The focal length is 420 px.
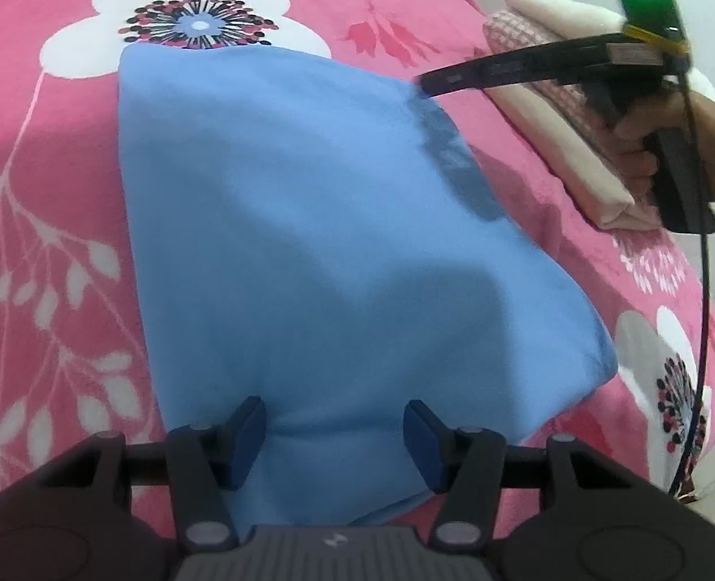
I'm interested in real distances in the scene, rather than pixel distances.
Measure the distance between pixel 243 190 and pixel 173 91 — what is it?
89 millimetres

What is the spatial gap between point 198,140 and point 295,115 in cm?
6.5

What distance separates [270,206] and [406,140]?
0.395ft

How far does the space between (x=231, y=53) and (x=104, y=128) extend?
0.106 meters

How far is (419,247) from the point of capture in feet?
0.722

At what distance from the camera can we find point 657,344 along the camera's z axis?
0.314m

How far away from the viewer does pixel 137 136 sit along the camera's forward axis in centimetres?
18.9

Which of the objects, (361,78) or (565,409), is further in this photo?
(361,78)

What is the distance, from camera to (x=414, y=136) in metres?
0.277

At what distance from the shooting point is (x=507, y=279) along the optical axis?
0.236 m

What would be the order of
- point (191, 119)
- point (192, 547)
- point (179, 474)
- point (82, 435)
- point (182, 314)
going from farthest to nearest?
point (191, 119)
point (182, 314)
point (82, 435)
point (179, 474)
point (192, 547)

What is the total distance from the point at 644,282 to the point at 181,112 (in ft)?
1.427

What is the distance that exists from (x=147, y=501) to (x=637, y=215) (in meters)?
0.466

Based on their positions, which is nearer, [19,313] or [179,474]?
[179,474]

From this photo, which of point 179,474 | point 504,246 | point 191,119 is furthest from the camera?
point 504,246

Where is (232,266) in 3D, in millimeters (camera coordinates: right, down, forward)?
(-54, -10, 175)

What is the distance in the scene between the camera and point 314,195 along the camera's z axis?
0.694ft

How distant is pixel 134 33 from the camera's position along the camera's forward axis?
251 mm

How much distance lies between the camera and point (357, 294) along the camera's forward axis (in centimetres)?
19.1

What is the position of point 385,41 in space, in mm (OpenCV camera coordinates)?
(33, -269, 398)

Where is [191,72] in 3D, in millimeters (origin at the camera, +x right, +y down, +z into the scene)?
(-103, -139, 225)

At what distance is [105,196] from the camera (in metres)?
0.176

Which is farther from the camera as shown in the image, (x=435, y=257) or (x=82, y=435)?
(x=435, y=257)
